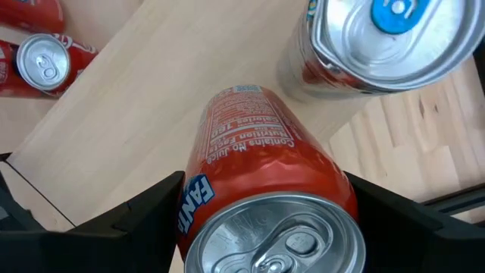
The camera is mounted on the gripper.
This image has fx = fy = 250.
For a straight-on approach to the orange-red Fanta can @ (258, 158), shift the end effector 0.5 centimetres to the left and 2.5 centimetres up.
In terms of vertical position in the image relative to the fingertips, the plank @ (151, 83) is further up.
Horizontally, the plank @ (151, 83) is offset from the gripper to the left.
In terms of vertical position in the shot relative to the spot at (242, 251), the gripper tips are further up.
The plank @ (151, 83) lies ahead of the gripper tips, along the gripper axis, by 12.3 centimetres.
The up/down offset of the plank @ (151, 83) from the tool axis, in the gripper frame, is 2.5 centimetres up.
